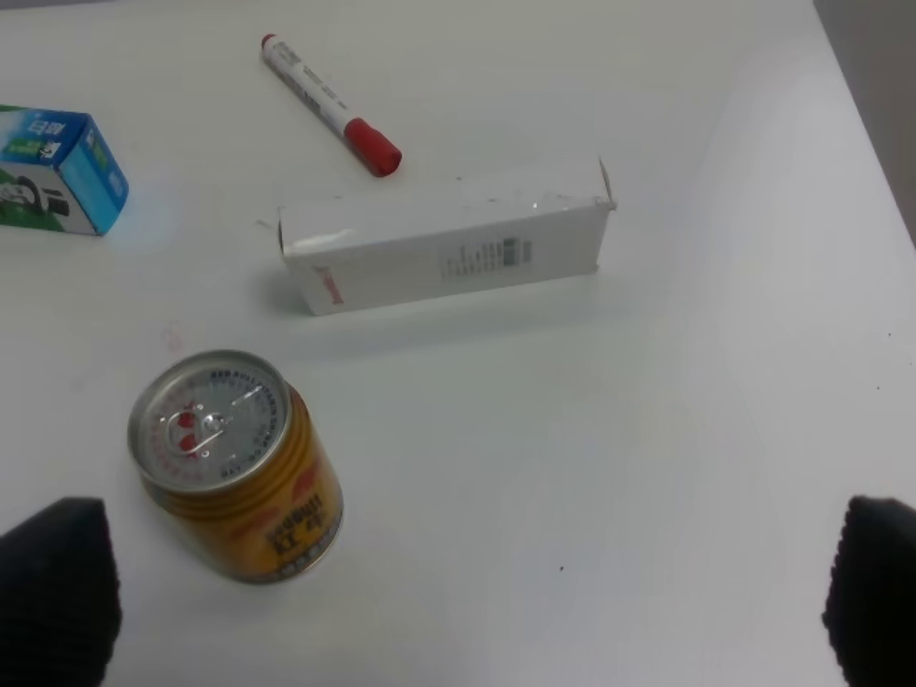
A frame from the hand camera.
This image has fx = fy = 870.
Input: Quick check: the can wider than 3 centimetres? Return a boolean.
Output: True
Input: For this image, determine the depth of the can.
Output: Somewhere near 31.0 centimetres.
